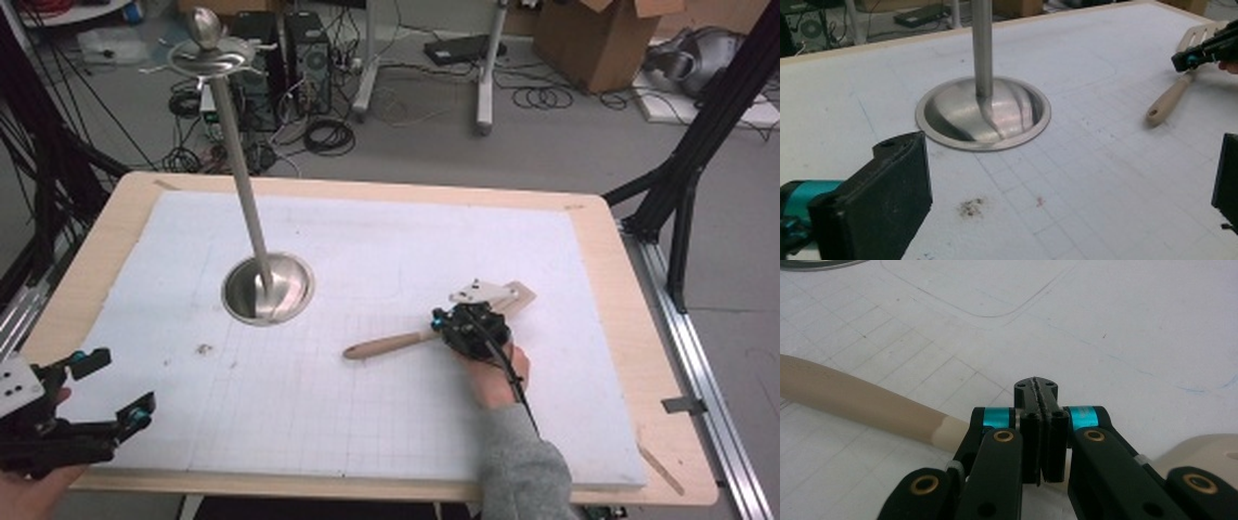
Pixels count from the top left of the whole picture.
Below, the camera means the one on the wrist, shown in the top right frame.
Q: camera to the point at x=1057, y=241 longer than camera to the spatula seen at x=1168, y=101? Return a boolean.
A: False
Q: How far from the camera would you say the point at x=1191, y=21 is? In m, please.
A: Estimated at 0.65m.
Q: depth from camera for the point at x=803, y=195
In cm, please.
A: The camera is 7cm from the point at x=803, y=195.
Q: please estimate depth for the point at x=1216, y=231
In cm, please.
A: 24cm from the camera.
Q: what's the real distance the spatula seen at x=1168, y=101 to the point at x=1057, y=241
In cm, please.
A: 23cm
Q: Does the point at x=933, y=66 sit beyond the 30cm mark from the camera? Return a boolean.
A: True
